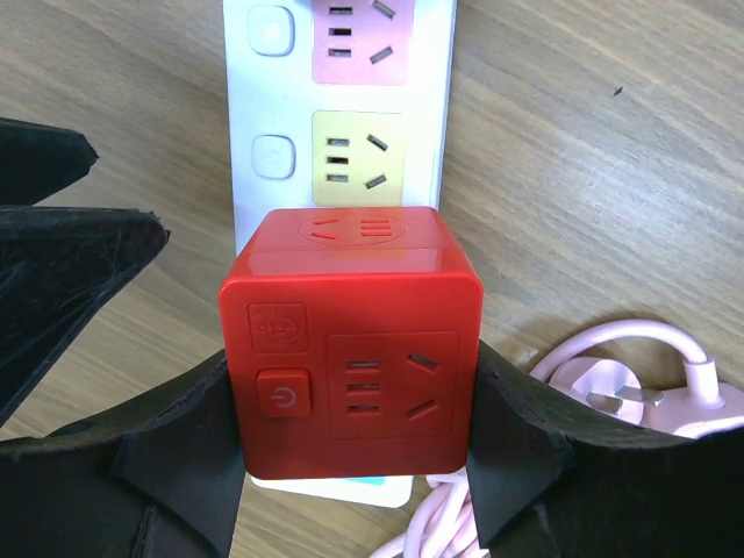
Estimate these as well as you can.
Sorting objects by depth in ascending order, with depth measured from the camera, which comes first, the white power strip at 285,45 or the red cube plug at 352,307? the red cube plug
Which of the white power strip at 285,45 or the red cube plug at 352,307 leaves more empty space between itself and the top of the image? the red cube plug
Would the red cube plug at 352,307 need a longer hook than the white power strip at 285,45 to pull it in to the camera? no
